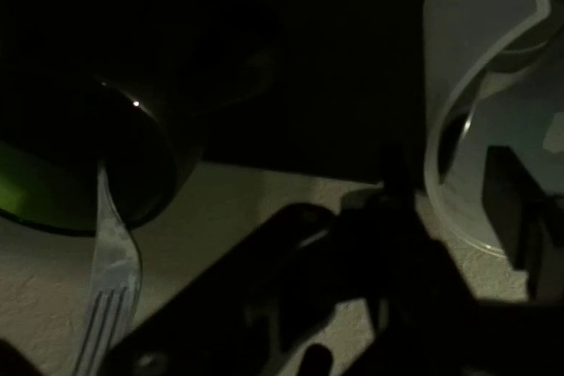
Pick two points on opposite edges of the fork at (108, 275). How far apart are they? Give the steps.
Physical span ≈ 2.0 cm
Endpoints: (90, 273), (141, 281)
Span in the image = √((141 - 90)² + (281 - 273)²) = 52 px
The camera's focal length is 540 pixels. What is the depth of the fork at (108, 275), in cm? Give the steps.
Depth = focal length · physical span / span in the image = 540 · 2.0 / 52 = 20.8 cm
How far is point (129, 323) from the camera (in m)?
0.204
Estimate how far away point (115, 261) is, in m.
0.213
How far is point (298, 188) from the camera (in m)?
0.345
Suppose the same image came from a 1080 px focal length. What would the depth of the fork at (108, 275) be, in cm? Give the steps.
Depth = focal length · physical span / span in the image = 1080 · 2.0 / 52 = 41.5 cm
